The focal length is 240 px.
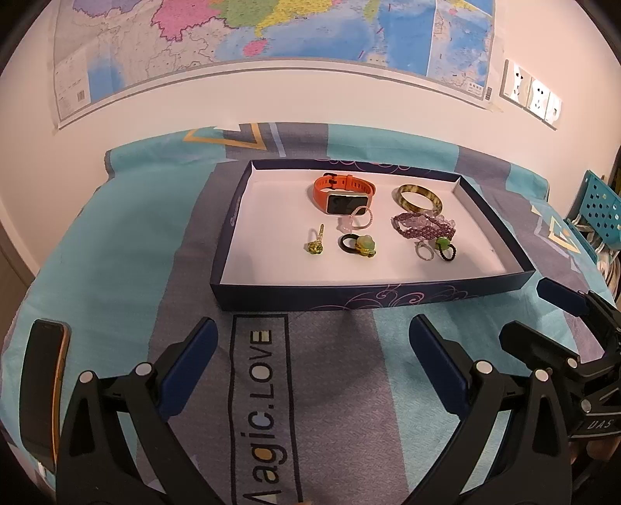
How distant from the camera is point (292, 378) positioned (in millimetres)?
134

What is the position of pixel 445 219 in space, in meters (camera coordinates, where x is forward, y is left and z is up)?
(0.249, -0.156, 0.037)

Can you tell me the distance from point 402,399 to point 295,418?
0.226 feet

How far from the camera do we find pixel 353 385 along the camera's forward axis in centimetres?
13.2

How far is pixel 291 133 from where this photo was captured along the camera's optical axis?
345 millimetres

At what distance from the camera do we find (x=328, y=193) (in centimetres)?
23.0

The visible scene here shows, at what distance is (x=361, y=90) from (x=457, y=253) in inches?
11.24

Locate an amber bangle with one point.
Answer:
(419,198)

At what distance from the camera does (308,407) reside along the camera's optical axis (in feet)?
0.40

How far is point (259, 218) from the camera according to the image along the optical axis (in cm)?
23.6

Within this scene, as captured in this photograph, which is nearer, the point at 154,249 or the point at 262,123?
the point at 154,249

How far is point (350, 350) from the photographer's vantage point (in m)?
0.15

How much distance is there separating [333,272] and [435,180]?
221 mm

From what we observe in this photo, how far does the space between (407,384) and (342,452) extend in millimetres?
62

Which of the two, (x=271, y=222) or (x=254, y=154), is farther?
(x=254, y=154)

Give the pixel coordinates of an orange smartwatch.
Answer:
[344,194]

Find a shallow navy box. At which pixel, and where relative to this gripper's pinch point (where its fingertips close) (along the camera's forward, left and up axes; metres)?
[372, 293], offset (0.023, -0.040, 0.007)

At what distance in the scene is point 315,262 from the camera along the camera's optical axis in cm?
20.0

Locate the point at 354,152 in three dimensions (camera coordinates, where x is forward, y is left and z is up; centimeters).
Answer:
(36.8, -7.0, 16.2)

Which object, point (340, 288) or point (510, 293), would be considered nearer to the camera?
point (340, 288)
